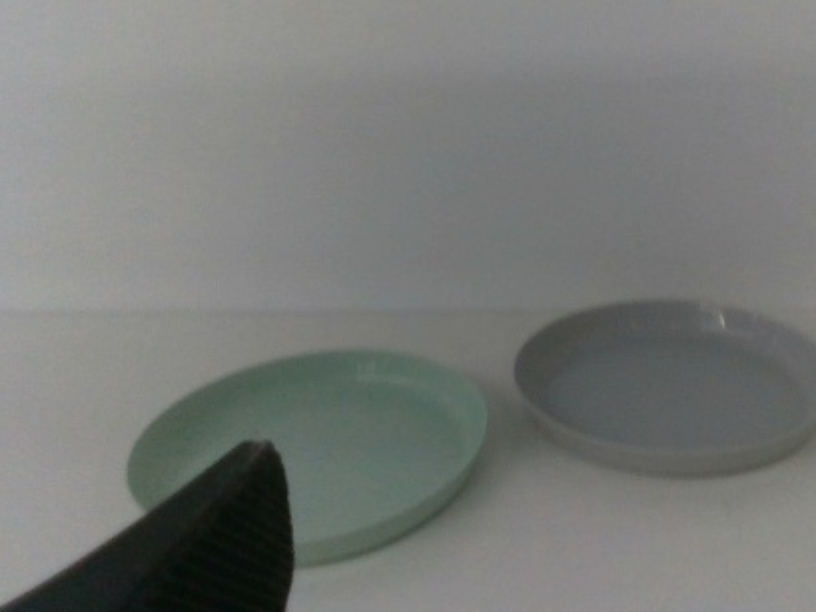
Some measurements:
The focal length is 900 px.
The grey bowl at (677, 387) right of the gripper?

yes

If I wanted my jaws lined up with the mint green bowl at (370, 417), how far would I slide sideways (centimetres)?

9.2 centimetres left

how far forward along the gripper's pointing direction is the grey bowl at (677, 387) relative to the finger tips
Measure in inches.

15.4 inches

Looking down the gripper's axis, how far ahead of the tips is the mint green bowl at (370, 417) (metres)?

0.358 metres

